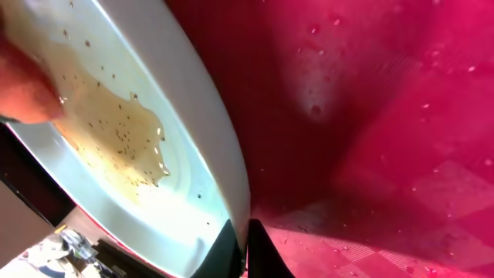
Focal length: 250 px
What lateral offset separates the tray at (386,116) from the gripper's fingertips?
A. right 3 centimeters
B. left 3 centimeters
Answer: A
